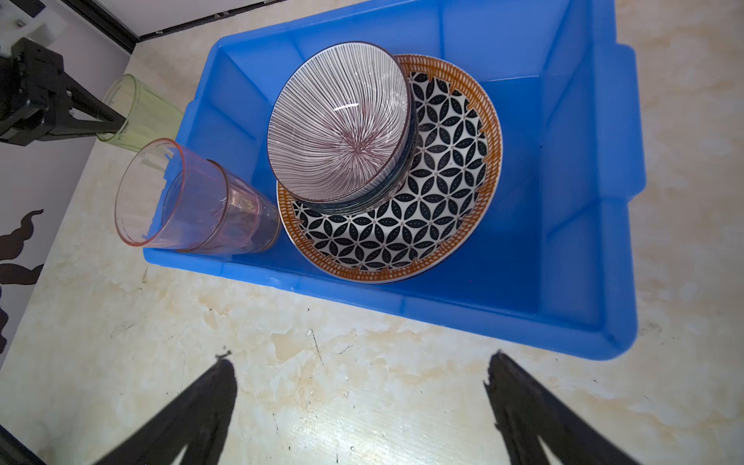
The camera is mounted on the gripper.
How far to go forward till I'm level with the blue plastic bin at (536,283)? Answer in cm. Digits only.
10.6
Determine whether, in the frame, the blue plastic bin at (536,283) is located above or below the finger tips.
above
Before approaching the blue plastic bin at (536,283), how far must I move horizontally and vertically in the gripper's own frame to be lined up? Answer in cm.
right by 14.6, down by 5.2
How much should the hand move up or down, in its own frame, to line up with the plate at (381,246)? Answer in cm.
down by 3.7
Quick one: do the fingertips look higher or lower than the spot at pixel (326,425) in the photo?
higher
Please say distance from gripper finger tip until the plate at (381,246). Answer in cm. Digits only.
14.4
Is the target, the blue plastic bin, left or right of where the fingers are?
right
